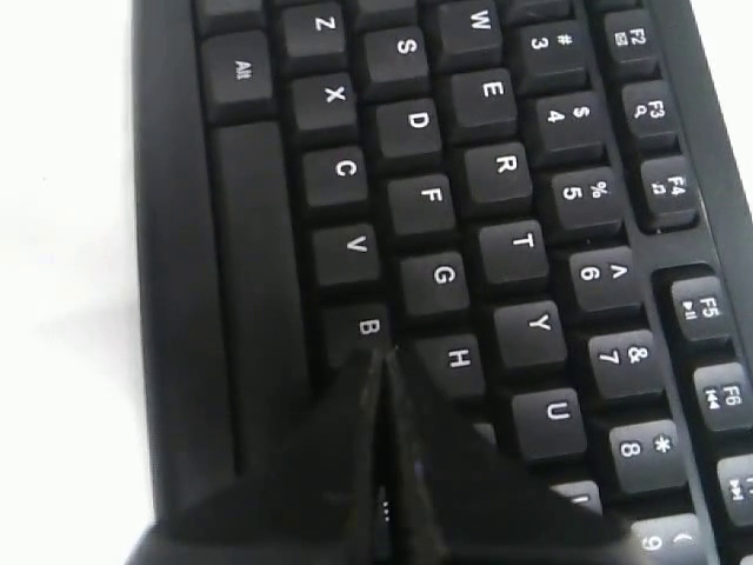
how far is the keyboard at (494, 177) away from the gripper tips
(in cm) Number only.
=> 6.1
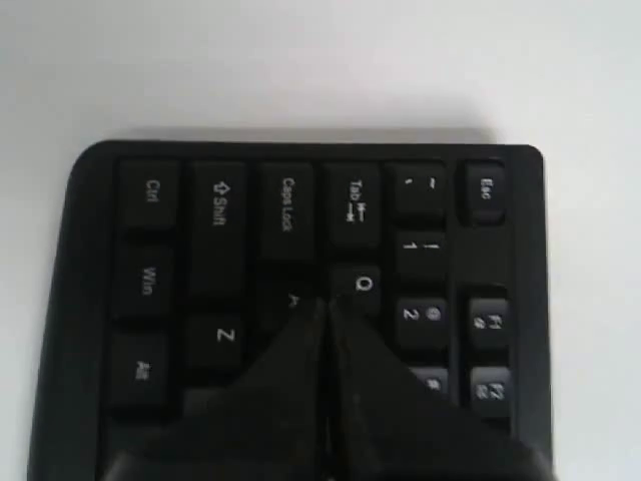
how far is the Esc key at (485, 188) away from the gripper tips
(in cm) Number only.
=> 6.7
